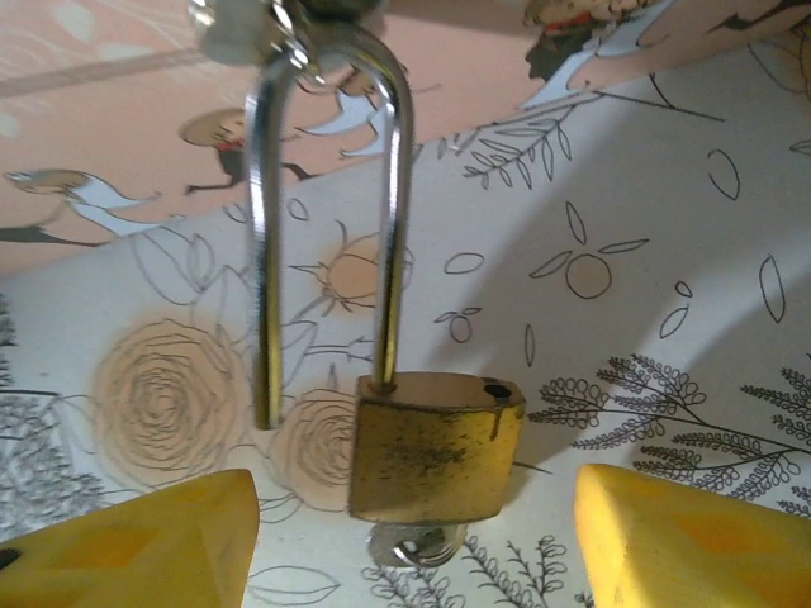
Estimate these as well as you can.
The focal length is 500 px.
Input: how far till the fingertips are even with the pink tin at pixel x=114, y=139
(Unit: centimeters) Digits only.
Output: 1.0
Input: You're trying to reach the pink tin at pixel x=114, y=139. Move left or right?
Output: left
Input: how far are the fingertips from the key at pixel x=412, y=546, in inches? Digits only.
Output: 0.7
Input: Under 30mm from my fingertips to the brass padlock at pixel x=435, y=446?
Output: Yes
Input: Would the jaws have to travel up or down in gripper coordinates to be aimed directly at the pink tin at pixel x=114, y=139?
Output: up
